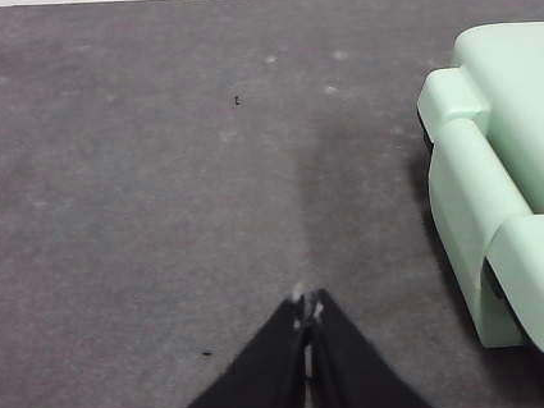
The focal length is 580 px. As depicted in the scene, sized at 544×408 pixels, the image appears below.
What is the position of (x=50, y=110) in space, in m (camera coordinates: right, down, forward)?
(-0.170, -0.072, 0.458)

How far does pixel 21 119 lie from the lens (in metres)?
0.45

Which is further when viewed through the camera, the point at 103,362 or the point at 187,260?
the point at 187,260

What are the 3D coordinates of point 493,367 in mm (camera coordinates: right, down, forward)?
(93, 69, 245)

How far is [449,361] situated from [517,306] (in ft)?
0.23

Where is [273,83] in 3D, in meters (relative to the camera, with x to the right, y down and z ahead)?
(0.001, -0.100, 0.477)

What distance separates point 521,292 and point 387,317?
93 millimetres

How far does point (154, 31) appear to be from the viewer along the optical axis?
1.946 feet

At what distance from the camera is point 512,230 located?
19.8 cm

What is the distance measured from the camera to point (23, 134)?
42.7cm

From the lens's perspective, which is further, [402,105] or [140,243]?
[402,105]

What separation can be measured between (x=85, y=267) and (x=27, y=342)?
1.90 inches

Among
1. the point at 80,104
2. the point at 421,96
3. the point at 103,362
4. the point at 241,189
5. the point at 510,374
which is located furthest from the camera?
the point at 80,104

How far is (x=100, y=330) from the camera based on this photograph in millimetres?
277

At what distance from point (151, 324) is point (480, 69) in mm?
201

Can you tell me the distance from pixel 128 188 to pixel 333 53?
0.25m

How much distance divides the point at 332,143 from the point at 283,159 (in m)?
0.04

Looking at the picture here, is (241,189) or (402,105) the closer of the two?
(241,189)

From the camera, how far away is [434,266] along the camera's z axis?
0.967ft

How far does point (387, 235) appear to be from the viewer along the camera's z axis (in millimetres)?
317

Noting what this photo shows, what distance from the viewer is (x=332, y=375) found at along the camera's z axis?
0.288 feet

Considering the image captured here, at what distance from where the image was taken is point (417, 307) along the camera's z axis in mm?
274

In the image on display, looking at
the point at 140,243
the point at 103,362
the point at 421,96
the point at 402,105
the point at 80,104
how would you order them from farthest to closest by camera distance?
the point at 80,104 → the point at 402,105 → the point at 140,243 → the point at 421,96 → the point at 103,362
